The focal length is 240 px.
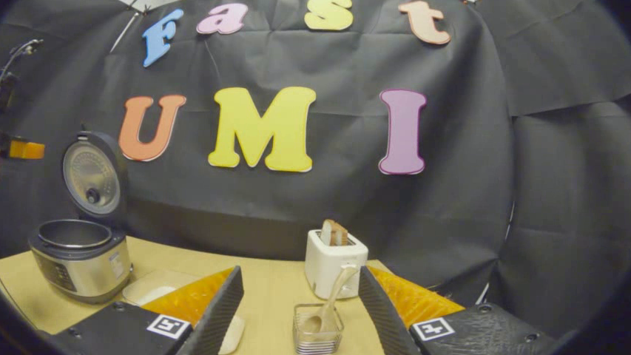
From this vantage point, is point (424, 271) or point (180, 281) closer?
point (180, 281)

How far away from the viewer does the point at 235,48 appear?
30.06 inches

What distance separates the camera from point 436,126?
69.6 cm

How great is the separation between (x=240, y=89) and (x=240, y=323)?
778mm

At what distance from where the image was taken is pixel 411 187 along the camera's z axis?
0.719 m

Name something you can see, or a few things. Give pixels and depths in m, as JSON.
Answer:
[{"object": "chopstick holder", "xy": [317, 340], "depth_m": 0.296}, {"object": "wooden spoon", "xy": [328, 306], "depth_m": 0.358}]

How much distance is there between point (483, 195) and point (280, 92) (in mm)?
771

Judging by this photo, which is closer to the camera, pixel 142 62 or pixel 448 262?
pixel 448 262

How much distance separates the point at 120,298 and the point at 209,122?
2.215 ft

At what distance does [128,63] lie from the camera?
0.792 m

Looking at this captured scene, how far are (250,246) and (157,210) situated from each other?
14.82 inches

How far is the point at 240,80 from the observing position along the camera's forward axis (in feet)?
2.500

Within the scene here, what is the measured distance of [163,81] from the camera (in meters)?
0.780

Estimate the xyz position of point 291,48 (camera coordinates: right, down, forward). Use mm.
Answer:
(-79, -524, 757)

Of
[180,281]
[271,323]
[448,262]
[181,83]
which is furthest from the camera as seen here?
[181,83]

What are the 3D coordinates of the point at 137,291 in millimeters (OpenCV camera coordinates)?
(-399, 293, 379)

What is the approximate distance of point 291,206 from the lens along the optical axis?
2.400ft

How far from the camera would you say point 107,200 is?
0.403 metres
